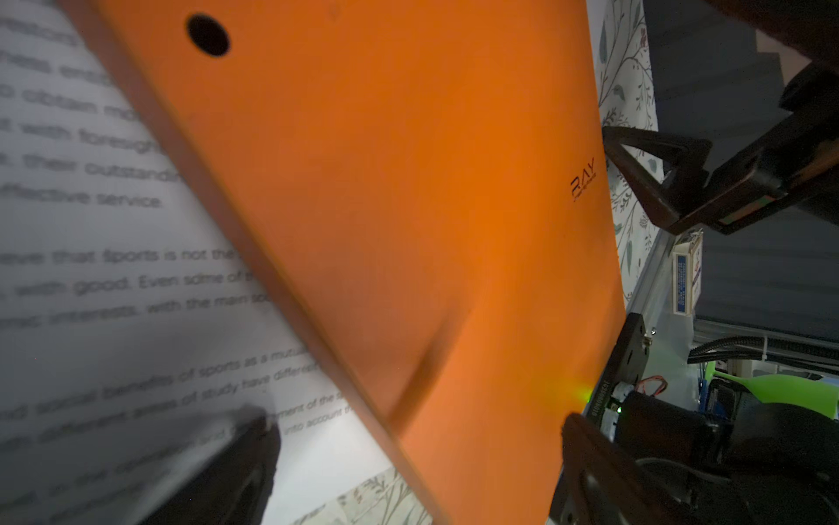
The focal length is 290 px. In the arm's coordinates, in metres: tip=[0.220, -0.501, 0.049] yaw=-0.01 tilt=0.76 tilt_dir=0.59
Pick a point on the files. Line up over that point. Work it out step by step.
Files: at (113, 273)
Where the gripper would land: (391, 411)
Offset right in the picture: about -0.070 m
Offset up in the picture: about 0.050 m
Picture right, in the arm's axes = (cos(yaw), sin(yaw)) = (cos(-0.01), sin(-0.01)) = (1.000, -0.010)
Picture up, in the arm's axes = (-sin(yaw), cos(yaw)) = (0.010, 1.000)
Move = offset right * picture right + offset up * picture up = -0.070 * (1.000, -0.010) + 0.050 * (0.010, 1.000) = (-0.070, 0.051) m
New position = tip + move = (0.220, -0.501) + (-0.070, 0.051) = (0.150, -0.450) m
Length of the move = sqrt((-0.070)^2 + 0.051^2) = 0.087 m
Lined up to begin with (within 0.02 m)? 0.087 >= 0.02, so no
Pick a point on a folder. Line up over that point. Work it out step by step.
Folder: at (408, 204)
Where the gripper would land: (391, 411)
Offset right in the picture: about 0.005 m
Offset up in the picture: about 0.069 m
Picture right, in the arm's axes = (cos(yaw), sin(yaw)) = (cos(-0.01), sin(-0.01)) = (1.000, -0.010)
Picture up, in the arm's axes = (-sin(yaw), cos(yaw)) = (0.010, 1.000)
Move = offset right * picture right + offset up * picture up = 0.005 * (1.000, -0.010) + 0.069 * (0.010, 1.000) = (0.006, 0.069) m
New position = tip + move = (0.220, -0.501) + (0.006, 0.069) = (0.226, -0.432) m
Length of the move = sqrt(0.006^2 + 0.069^2) = 0.069 m
Lined up to begin with (within 0.02 m)? 0.069 >= 0.02, so no
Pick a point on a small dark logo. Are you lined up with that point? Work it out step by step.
Small dark logo: at (583, 179)
Where the gripper would land: (391, 411)
Offset right in the picture: about 0.159 m
Offset up in the picture: about 0.097 m
Picture right, in the arm's axes = (cos(yaw), sin(yaw)) = (cos(-0.01), sin(-0.01)) = (1.000, -0.010)
Picture up, in the arm's axes = (-sin(yaw), cos(yaw)) = (0.010, 1.000)
Move = offset right * picture right + offset up * picture up = 0.159 * (1.000, -0.010) + 0.097 * (0.010, 1.000) = (0.160, 0.095) m
New position = tip + move = (0.220, -0.501) + (0.160, 0.095) = (0.380, -0.406) m
Length of the move = sqrt(0.160^2 + 0.095^2) = 0.186 m
Lined up (within 0.02 m)? 0.186 >= 0.02, so no
